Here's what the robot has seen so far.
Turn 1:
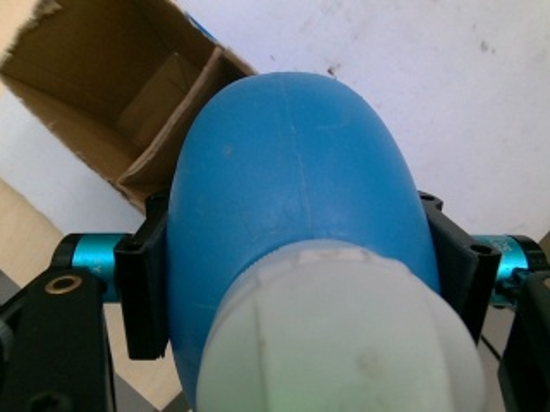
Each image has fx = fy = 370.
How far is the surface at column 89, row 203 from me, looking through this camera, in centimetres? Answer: 36.7
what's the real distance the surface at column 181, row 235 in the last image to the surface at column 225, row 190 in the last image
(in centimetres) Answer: 1.5
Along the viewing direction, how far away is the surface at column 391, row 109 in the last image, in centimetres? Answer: 36.0
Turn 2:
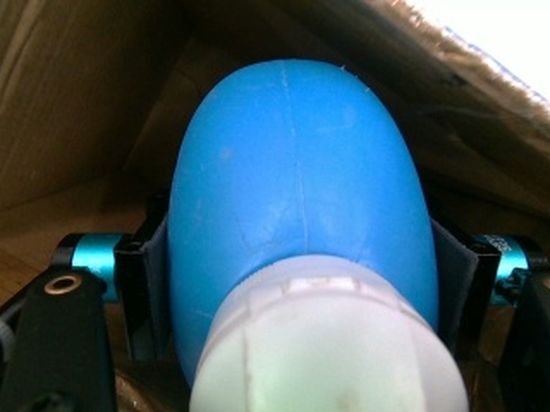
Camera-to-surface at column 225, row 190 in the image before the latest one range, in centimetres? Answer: 8.3
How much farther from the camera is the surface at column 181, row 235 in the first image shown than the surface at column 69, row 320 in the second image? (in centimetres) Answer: 2.2
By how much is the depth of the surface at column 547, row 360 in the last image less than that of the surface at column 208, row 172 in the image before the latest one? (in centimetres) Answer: 2.3
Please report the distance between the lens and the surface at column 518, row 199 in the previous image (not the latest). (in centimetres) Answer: 36.1
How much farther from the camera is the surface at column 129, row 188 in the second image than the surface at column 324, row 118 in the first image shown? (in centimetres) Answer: 12.5
